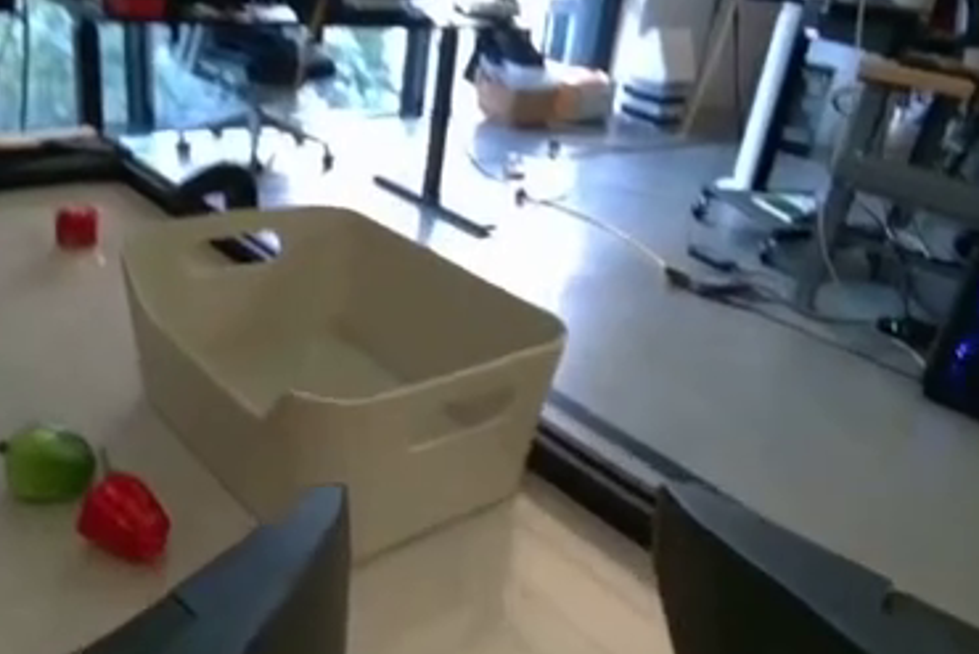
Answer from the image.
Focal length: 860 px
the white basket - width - 0.215 m
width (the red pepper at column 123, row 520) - 0.035 m
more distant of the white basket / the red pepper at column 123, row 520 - the white basket
